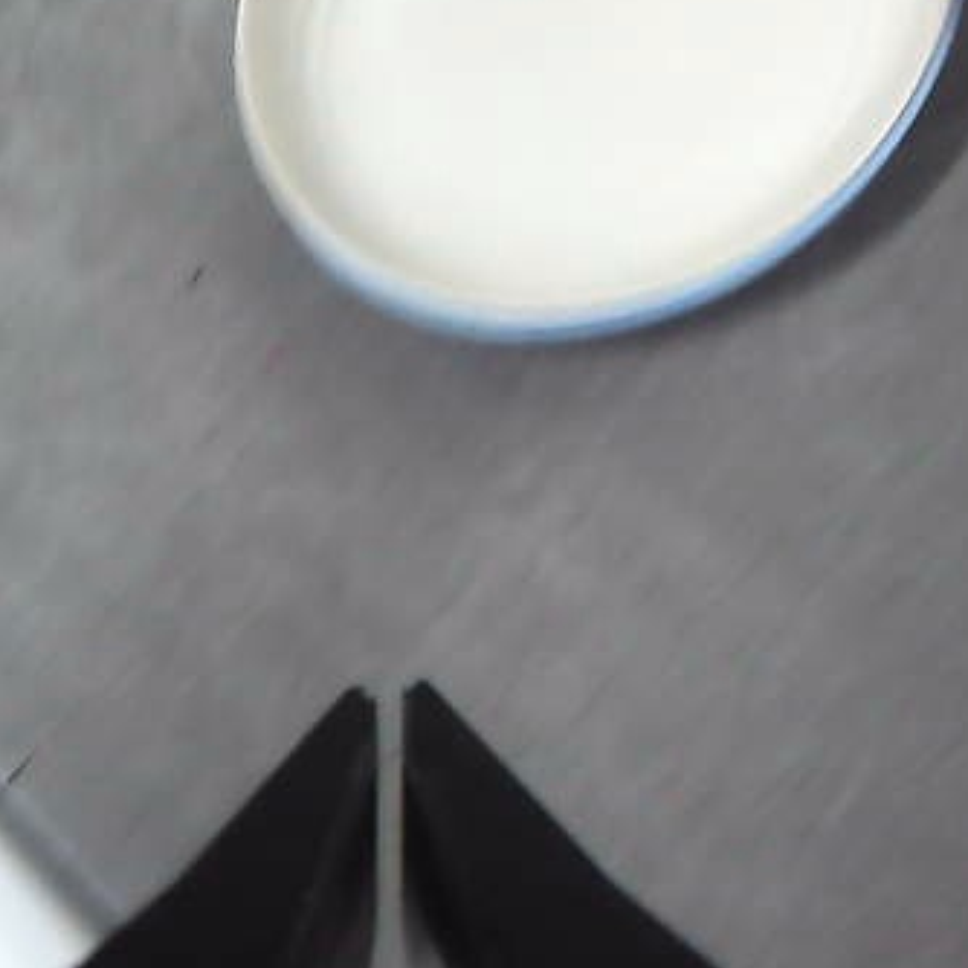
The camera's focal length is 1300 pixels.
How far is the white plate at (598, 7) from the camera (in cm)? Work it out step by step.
Physical size ≈ 20.7 cm
Opposite edges: (236, 33), (954, 33)
Size in the image = 954 − 236 = 718 px
Depth = focal length × physical size ÷ size in the image = 1300 × 20.7 ÷ 718 = 37.5 cm
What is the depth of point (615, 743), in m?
0.32
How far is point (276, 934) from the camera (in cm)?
7.9
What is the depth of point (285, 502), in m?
0.38
